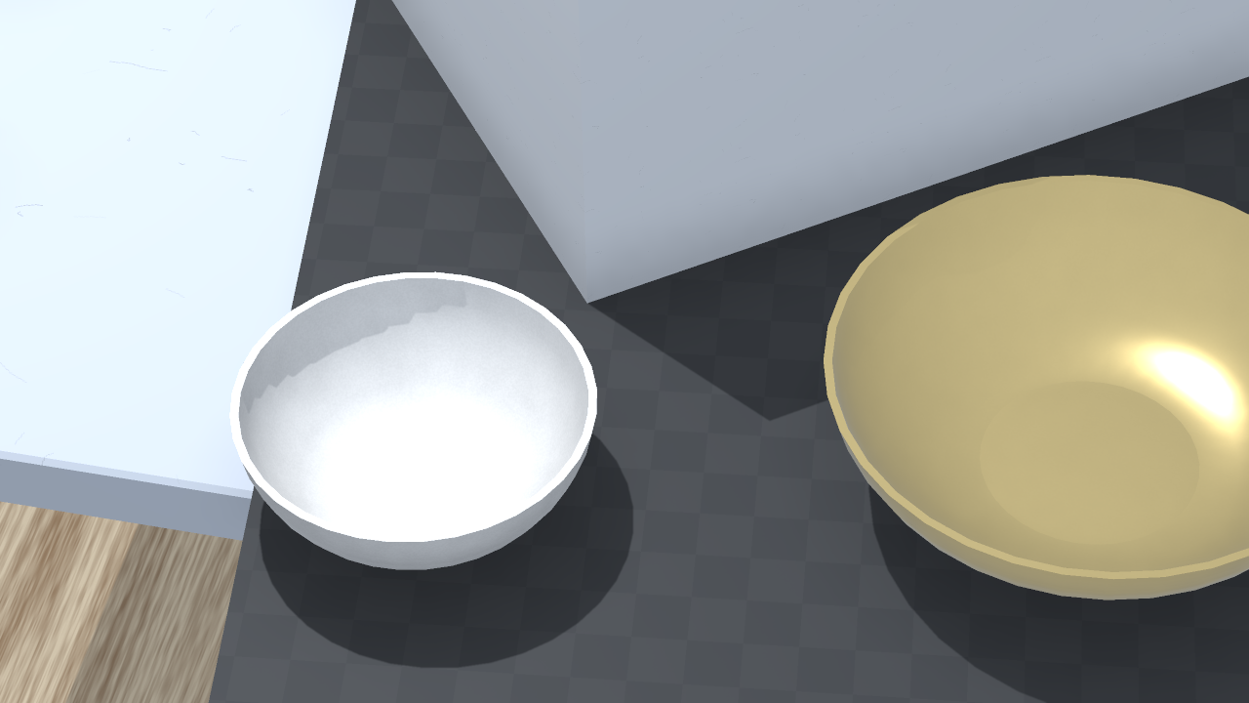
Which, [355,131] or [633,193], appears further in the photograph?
[355,131]

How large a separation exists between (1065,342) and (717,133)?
0.482ft

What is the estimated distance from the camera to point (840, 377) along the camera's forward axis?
1.285 metres

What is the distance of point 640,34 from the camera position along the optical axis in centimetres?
128.7

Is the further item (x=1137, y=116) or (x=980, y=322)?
(x=1137, y=116)

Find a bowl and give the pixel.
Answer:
[1058, 384]

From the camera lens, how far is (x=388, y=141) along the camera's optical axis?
4.697ft

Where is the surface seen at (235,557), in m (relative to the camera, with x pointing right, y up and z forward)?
(-0.233, -0.123, 2.218)

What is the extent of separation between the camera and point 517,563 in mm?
1284

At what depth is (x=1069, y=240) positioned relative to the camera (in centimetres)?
134.5

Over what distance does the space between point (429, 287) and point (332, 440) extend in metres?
0.064

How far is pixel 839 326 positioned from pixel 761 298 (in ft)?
0.279

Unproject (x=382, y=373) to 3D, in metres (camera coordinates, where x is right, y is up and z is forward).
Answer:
(-0.086, -0.008, 1.326)

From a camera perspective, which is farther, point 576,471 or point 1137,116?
point 1137,116

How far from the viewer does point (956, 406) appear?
132.4 centimetres

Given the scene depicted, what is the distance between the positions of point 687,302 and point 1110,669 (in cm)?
22.4

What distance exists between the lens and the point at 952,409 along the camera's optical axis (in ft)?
4.340

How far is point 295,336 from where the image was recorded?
1.306 m
